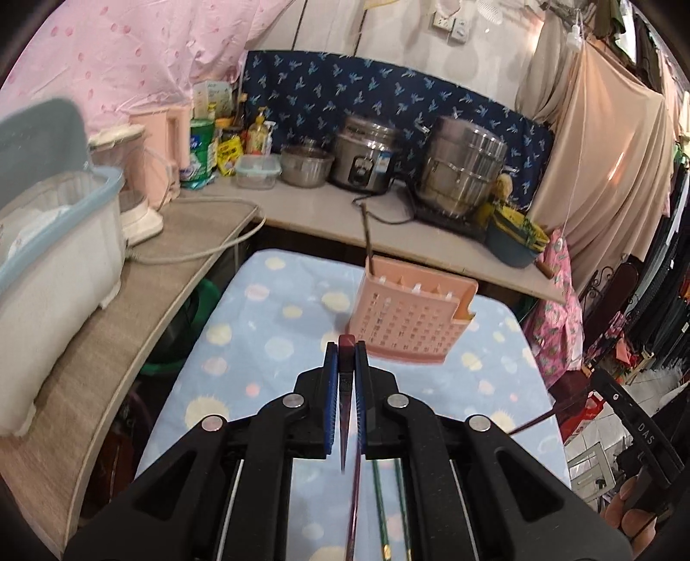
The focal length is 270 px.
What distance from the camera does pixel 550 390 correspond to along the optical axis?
33.75 inches

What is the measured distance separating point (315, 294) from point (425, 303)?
0.763 feet

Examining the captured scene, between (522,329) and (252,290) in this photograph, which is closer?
(252,290)

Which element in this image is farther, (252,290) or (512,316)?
(512,316)

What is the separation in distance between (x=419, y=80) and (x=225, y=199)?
0.89 m

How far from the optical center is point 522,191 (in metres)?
0.95

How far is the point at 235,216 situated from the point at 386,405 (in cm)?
57.9

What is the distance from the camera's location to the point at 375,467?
27.5 cm

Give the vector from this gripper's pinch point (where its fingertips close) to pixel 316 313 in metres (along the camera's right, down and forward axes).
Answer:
(-0.052, 0.025, 0.344)

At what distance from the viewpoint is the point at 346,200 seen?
83.7cm

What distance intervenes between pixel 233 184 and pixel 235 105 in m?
0.48

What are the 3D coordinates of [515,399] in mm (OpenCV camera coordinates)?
(321, 227, 390)

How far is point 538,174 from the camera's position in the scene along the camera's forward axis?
905 millimetres

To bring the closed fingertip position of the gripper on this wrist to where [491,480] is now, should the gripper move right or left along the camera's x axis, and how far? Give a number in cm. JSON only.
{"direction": "right", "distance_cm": 3.3}

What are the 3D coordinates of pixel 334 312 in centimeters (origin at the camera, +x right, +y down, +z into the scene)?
(-2.1, 6.0, 48.6)

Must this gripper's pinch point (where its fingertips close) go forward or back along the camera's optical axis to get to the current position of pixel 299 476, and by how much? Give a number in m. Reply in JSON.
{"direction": "forward", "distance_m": 0.120}

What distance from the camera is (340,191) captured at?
89.2cm

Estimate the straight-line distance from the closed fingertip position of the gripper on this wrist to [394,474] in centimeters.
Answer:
26.6

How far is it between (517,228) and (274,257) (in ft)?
2.35

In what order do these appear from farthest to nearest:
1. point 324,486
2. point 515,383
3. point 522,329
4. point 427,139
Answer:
point 522,329, point 427,139, point 515,383, point 324,486

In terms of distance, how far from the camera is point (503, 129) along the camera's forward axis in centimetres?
89.8

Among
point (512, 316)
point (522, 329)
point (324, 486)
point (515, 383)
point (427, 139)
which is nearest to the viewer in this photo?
point (324, 486)

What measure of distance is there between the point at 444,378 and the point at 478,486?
1.352 ft

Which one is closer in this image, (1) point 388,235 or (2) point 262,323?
(2) point 262,323

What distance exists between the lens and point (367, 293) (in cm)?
36.1

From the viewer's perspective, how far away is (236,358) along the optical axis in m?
0.36

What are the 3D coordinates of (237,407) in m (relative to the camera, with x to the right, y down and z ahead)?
(-0.143, 0.169, 0.302)
